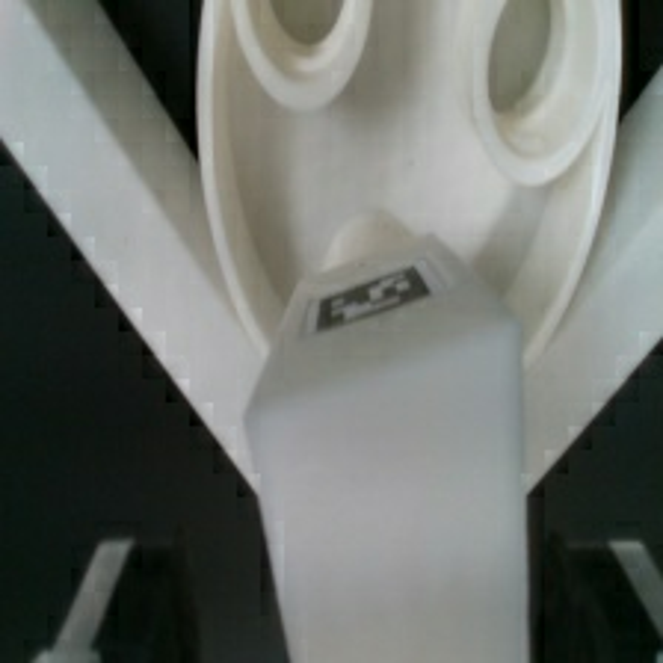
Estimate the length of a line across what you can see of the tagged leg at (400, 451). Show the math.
Physical size ≈ 3.6 cm
Edge pixels: (254, 458), (520, 447)
Size in pixels = √((520 - 254)² + (458 - 447)²) = 266 px
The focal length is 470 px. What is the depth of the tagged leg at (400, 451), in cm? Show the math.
Distance from the camera = focal length · physical size / size in pixels = 470 · 3.6 / 266 = 6.4 cm
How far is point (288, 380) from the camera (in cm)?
6.7
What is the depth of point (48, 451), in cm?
17.3
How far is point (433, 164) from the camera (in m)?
0.140
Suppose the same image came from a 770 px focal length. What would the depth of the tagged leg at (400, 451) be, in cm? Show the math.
Distance from the camera = focal length · physical size / size in pixels = 770 · 3.6 / 266 = 10.4 cm
